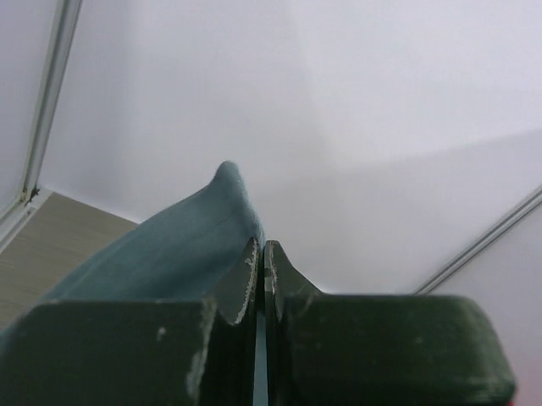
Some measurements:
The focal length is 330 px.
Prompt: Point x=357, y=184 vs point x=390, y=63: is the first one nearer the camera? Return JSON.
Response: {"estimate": false}

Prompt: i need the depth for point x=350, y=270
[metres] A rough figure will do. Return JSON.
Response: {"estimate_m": 1.06}

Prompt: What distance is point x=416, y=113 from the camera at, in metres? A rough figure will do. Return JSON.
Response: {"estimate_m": 0.77}

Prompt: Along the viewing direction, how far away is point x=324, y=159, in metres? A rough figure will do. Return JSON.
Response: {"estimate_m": 0.83}

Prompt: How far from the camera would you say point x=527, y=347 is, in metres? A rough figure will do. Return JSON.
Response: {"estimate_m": 0.82}

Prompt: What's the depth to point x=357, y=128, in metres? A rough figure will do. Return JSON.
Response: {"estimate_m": 0.79}

